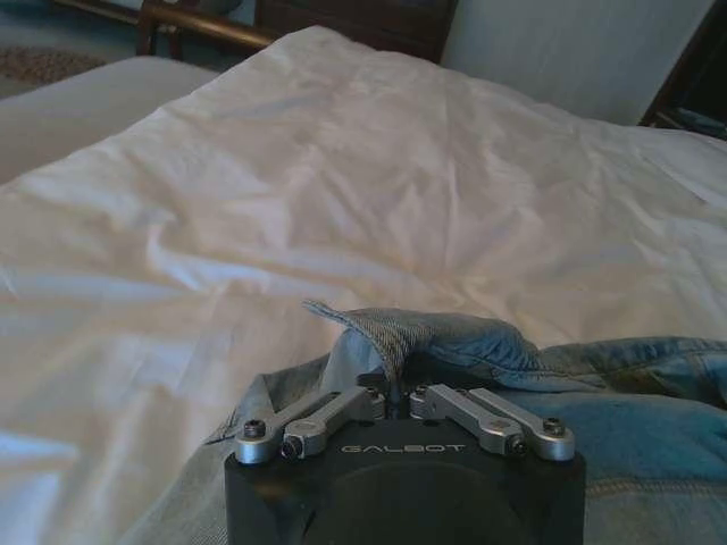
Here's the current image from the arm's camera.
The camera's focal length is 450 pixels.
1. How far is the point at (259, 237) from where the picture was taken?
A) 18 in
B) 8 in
A) 18 in
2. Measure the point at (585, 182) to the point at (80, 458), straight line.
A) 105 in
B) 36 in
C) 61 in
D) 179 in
B) 36 in
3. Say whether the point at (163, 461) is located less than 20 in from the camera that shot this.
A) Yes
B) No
A) Yes
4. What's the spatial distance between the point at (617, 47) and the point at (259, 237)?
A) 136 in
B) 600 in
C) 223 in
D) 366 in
A) 136 in
